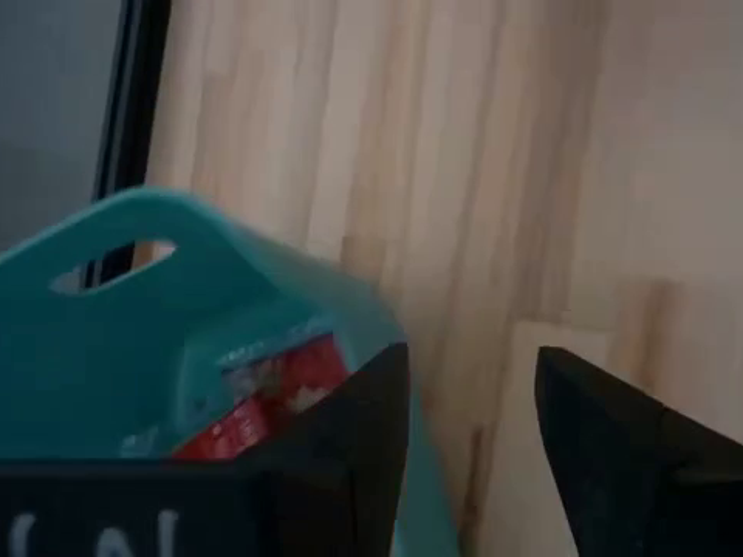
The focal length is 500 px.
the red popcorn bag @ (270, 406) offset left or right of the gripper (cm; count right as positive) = -8.9
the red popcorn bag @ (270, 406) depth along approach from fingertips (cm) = 10.6
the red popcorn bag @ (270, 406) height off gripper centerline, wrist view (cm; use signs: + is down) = 8.0
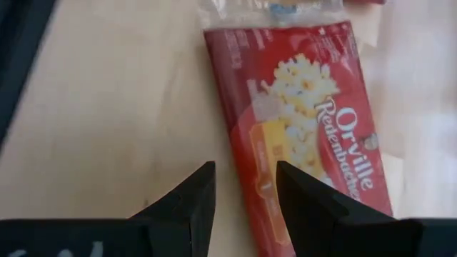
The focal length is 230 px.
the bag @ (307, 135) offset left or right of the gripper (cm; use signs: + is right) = 3.3
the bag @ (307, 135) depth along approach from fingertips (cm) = 2.1
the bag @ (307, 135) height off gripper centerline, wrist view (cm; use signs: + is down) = -0.9
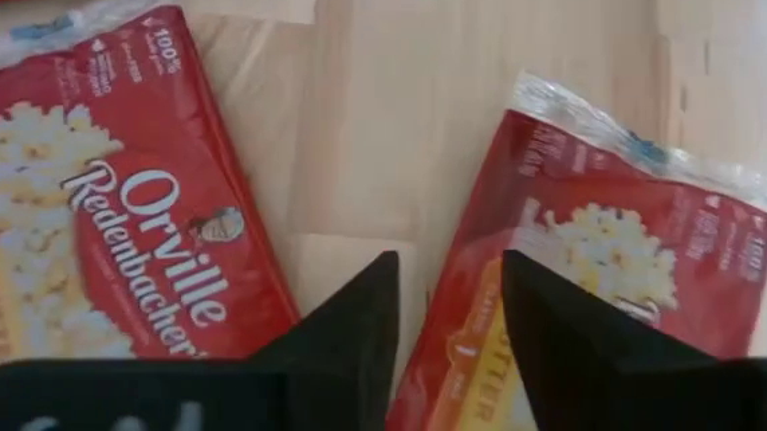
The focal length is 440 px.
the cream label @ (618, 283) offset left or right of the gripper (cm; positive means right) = 5.7
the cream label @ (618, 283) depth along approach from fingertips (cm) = 2.7
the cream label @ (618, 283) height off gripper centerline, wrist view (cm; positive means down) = 2.2
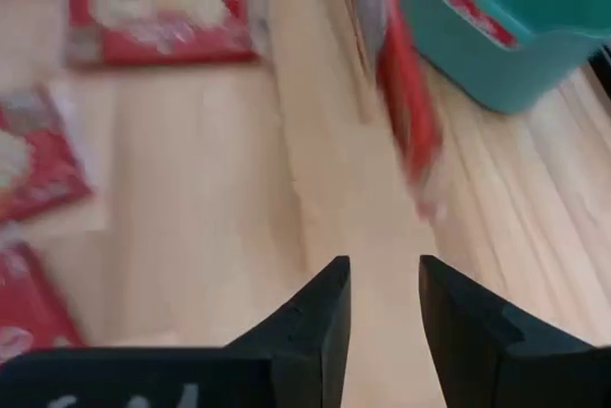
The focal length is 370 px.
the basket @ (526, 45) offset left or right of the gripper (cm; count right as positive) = 13.7
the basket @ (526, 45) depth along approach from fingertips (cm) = 24.3
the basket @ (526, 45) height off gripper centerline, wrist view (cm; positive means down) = -7.5
